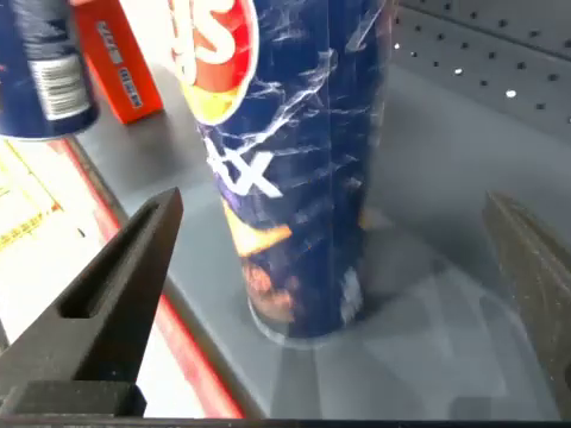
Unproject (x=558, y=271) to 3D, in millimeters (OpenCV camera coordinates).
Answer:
(62, 13, 85)

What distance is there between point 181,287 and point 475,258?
0.179 metres

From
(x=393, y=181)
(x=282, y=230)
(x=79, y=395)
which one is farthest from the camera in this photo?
(x=393, y=181)

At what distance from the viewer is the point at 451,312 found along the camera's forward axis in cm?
20.9

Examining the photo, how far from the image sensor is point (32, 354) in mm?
72

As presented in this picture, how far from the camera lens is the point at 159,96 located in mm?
390

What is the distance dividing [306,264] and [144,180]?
199mm

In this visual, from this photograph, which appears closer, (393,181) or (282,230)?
(282,230)

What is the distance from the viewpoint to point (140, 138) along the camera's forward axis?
0.345 m

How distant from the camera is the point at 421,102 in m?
0.339

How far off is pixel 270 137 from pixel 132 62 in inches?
10.55

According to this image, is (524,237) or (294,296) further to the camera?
(294,296)

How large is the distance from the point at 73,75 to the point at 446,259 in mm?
251

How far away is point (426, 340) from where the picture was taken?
20.1cm

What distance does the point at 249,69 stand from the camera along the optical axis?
99 millimetres

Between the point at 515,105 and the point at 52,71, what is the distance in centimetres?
32.7

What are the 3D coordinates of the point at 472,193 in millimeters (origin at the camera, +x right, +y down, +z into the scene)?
(130, -14, 263)

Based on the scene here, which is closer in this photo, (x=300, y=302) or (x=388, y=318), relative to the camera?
(x=300, y=302)

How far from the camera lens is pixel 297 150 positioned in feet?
0.381

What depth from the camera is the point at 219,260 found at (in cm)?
25.0

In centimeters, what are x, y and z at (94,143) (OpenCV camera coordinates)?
(-16.7, -6.2, 35.0)

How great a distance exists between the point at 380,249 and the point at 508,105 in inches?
6.98

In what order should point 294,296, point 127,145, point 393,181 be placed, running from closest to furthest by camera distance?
point 294,296, point 393,181, point 127,145
